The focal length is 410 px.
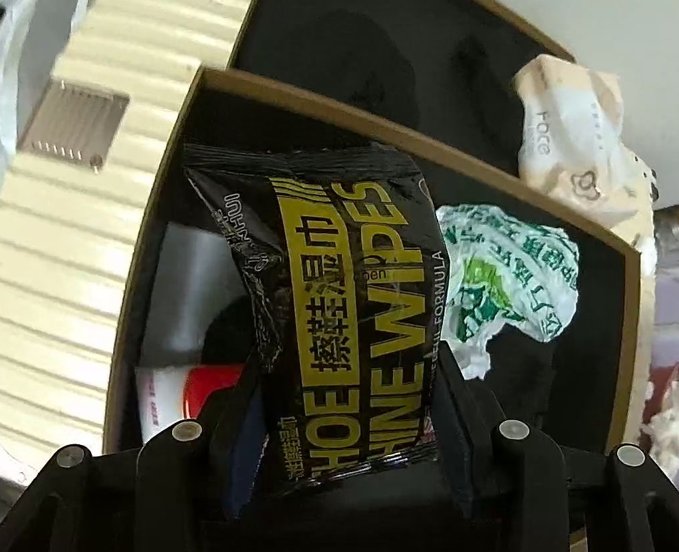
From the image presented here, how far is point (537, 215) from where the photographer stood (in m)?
0.227

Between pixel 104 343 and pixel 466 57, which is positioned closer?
pixel 104 343

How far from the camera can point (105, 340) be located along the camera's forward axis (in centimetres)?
19.0

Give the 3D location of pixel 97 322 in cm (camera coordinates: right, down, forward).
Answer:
(-12.8, 2.7, 18.8)

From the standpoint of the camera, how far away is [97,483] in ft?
0.211

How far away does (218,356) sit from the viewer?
0.660 feet

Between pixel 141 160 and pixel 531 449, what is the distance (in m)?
0.223

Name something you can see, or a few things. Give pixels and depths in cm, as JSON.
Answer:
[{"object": "peach tissue pack", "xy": [574, 141], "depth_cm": 25.3}, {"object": "black wipes pack", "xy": [341, 321], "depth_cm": 9.4}]

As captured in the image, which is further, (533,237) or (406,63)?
(406,63)

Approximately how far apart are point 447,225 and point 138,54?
219mm

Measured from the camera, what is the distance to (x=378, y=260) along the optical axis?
97 mm

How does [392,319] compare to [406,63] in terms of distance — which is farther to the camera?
[406,63]

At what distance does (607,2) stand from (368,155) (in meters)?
0.393

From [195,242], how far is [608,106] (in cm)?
31.3

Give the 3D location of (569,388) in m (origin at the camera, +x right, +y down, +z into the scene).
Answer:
(0.194, 0.099, 0.299)

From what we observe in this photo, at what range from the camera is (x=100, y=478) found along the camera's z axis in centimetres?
6.6

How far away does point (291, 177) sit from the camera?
0.346 feet

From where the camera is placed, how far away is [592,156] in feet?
0.816
